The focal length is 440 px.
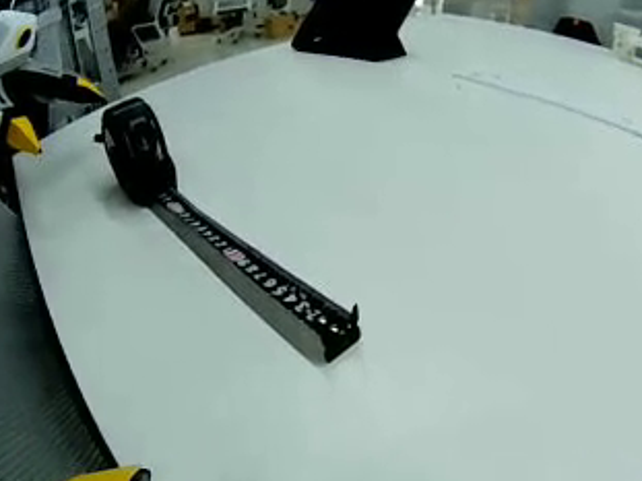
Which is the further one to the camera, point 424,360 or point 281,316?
point 281,316

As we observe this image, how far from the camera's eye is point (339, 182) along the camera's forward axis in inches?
14.08

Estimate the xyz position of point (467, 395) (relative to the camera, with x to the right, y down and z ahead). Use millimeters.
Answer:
(68, 75, 192)

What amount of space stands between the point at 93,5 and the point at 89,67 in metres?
0.279

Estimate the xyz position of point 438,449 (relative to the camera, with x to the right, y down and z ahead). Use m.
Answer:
(0.049, 0.092, 0.172)

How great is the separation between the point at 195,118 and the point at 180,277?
304 mm

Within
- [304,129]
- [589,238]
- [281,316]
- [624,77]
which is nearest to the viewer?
[281,316]

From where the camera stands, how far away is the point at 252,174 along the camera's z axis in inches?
15.12

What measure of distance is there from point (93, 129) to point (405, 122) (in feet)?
1.481

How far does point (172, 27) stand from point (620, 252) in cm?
444.7

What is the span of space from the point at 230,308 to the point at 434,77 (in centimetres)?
46.7

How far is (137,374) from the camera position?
0.738 ft

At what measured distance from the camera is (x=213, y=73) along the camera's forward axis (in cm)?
69.8

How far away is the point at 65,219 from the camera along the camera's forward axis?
0.376m

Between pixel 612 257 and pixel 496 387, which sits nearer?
pixel 496 387

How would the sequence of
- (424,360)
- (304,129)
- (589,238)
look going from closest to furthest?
(424,360), (589,238), (304,129)

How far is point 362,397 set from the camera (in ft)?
0.654

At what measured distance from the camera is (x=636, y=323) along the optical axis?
0.677ft

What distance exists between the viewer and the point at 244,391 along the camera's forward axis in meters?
0.210

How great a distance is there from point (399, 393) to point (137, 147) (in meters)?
0.298

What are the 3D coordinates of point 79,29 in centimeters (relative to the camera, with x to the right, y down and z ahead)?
(-93.1, -76.9, 131.0)

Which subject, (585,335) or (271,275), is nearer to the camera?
(585,335)

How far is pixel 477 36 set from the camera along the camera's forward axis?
0.829 metres
